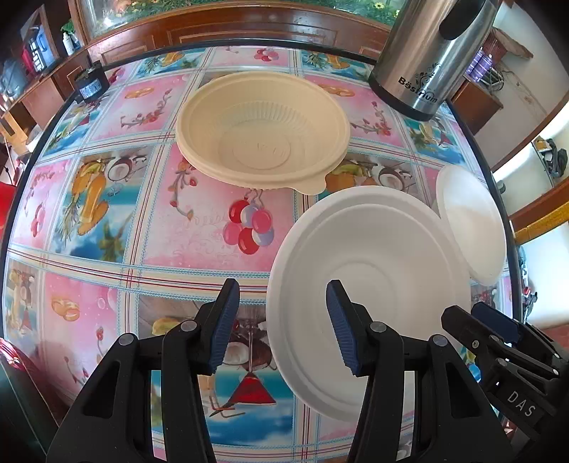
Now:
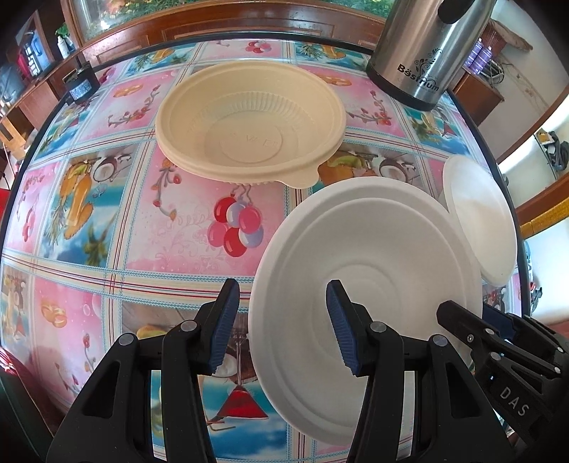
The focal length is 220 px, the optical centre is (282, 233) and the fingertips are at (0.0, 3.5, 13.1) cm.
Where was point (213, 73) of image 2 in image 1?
[227, 82]
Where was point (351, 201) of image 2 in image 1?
[353, 206]
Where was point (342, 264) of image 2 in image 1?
[345, 263]
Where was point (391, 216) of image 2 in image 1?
[389, 221]
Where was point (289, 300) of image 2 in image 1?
[299, 294]
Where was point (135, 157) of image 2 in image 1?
[150, 159]
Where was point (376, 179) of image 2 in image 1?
[375, 188]
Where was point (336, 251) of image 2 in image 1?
[339, 251]
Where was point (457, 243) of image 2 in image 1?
[448, 247]
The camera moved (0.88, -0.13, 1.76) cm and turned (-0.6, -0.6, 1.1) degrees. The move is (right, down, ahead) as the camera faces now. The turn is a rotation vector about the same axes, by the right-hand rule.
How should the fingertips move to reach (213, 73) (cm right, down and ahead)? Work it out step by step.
Same point in image 1: (227, 82)
Lens distortion: too large to triangulate
Depth ≈ 15.3 cm
Right of the camera ≈ -6.2 cm
Down from the camera ≈ -14.5 cm
From the fingertips = (right, down, depth) − fingertips = (-6.2, -14.5, 15.3) − (0.0, 3.5, 13.1) = (-6.2, -18.0, 2.2) cm
Between the fingers? no
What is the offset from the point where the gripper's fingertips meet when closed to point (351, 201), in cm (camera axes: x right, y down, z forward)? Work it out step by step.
Same point in image 1: (353, 206)
Lens distortion: small
With the camera's turn undone = (353, 206) rotated by (0.6, 0.6, -1.1) degrees = (355, 202)
Parallax in x = 355 − 351 = 4 px, too small to triangulate
Depth ≈ 11.5 cm
Right of the camera ≈ 3.8 cm
Down from the camera ≈ -1.7 cm
From the fingertips = (right, down, depth) − fingertips = (3.8, -1.7, 11.5) − (0.0, 3.5, 13.1) = (3.8, -5.2, -1.6) cm
Between the fingers? no
